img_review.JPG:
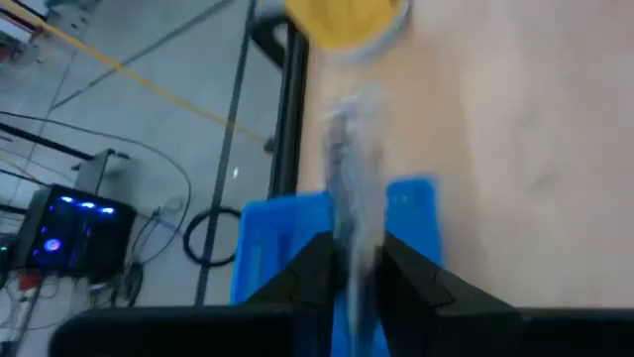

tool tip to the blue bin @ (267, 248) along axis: 0.126m
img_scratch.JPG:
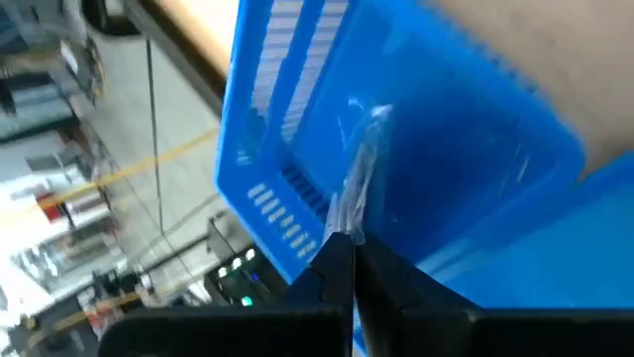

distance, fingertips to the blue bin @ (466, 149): 0.064m
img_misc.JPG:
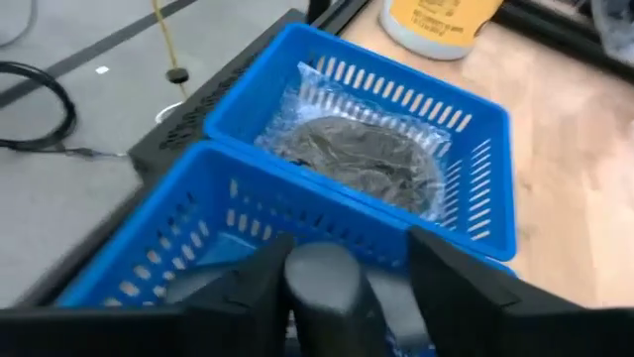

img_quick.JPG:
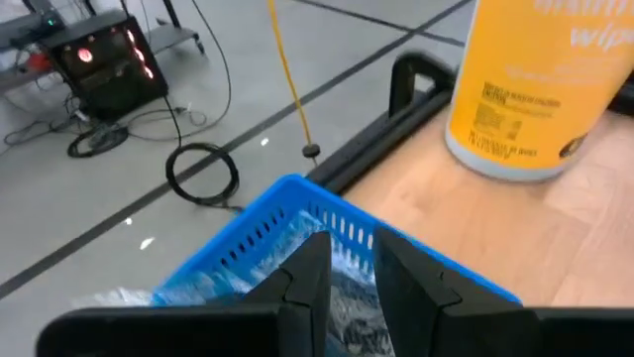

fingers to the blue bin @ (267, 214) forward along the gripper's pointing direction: 0.083m
